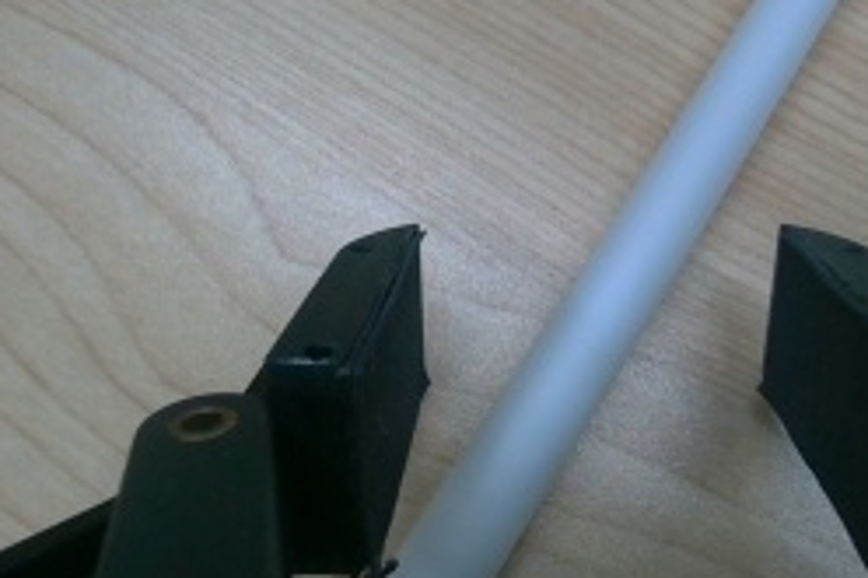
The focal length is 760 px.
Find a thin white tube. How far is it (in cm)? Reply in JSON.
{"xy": [467, 534], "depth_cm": 9.2}
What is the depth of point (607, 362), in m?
0.11
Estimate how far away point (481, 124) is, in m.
0.12
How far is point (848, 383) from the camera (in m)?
0.08
